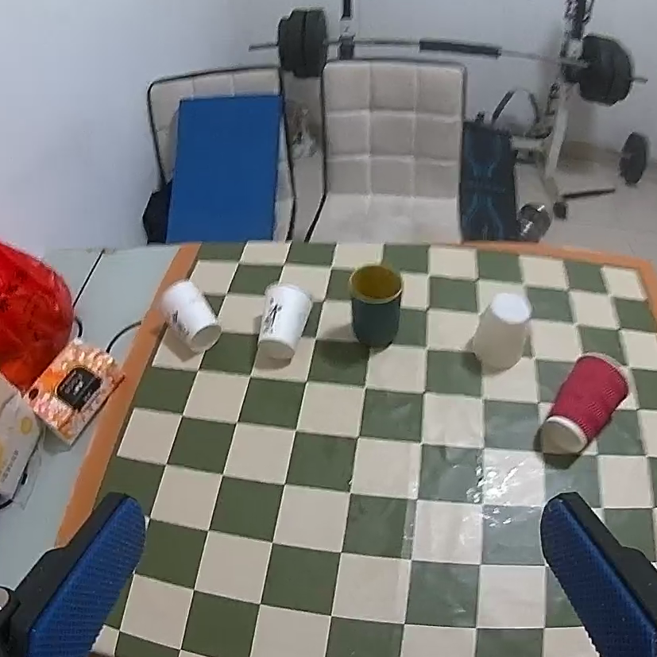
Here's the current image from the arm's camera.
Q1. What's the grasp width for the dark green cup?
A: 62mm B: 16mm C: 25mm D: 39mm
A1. A

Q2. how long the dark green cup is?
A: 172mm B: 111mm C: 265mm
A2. B

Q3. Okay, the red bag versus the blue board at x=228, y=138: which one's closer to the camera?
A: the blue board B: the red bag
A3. B

